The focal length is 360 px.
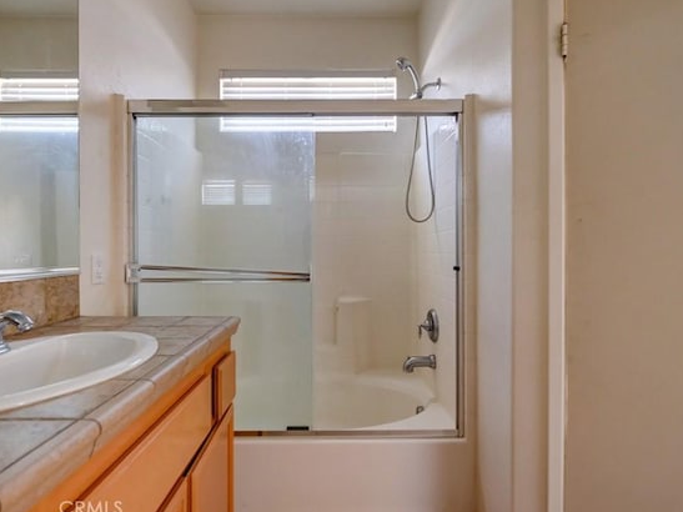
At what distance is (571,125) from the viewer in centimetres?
109

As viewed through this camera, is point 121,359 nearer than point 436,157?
Yes

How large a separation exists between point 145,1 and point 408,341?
230 centimetres

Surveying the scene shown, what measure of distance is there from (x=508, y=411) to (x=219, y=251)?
4.80 ft

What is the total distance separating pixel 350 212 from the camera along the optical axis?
2390 millimetres

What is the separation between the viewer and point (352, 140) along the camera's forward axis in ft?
7.76

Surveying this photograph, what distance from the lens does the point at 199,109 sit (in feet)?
4.82

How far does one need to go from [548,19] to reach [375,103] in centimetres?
61

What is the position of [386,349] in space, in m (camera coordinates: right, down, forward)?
(0.29, 0.60, 2.33)

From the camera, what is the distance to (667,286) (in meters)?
1.11

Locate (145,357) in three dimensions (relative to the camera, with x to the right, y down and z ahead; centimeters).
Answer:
(-39, 20, 70)

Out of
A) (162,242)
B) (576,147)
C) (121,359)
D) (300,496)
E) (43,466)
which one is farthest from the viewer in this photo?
(162,242)

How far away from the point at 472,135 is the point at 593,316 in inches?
30.5

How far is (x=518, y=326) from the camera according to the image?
1.11 m

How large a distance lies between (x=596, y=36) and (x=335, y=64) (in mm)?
1729

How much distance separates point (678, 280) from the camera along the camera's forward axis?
43.5 inches

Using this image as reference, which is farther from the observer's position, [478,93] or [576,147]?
[478,93]

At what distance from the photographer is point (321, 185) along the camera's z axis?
93.7 inches

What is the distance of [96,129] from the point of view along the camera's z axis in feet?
4.25

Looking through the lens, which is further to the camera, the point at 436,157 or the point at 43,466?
the point at 436,157

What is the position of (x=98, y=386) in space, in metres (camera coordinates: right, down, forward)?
(-0.39, 0.21, 0.56)

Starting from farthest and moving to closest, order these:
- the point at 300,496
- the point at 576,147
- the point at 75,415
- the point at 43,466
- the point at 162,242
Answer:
the point at 162,242, the point at 300,496, the point at 576,147, the point at 75,415, the point at 43,466

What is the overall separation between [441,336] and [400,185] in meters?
1.09
